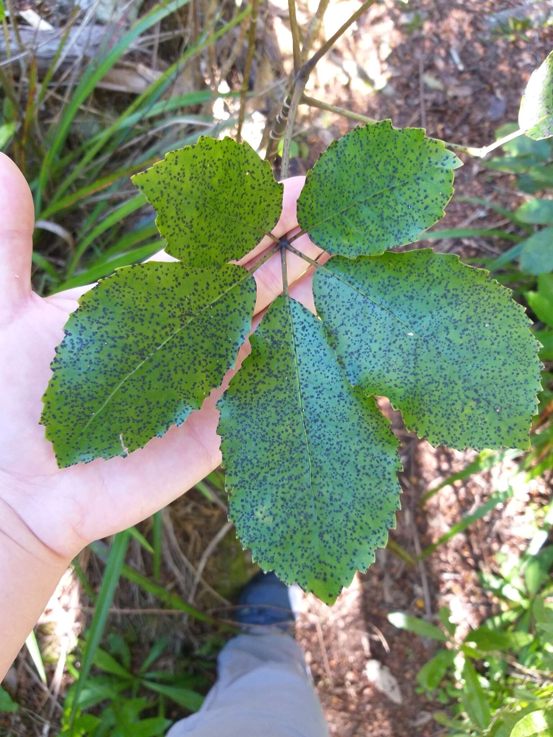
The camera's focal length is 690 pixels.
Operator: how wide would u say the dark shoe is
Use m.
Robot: 0.10 metres
